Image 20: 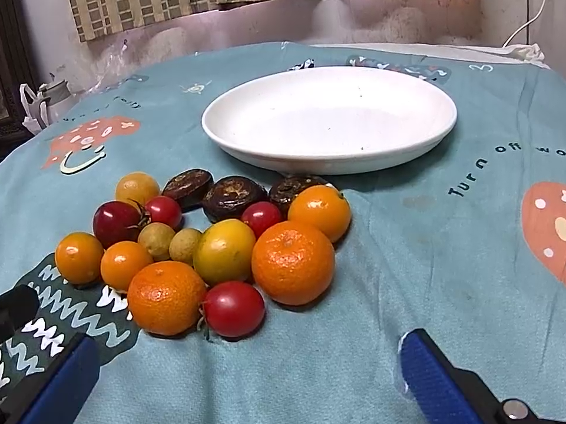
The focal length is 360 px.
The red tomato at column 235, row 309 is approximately three centimetres in width.
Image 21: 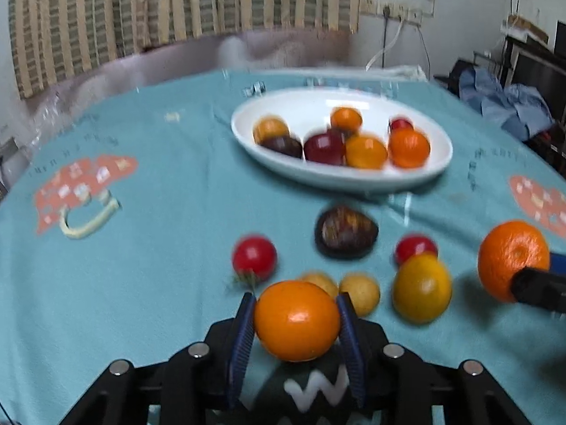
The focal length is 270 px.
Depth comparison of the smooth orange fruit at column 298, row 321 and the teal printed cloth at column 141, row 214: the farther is the teal printed cloth.
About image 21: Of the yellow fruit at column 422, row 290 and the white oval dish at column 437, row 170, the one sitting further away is the white oval dish.
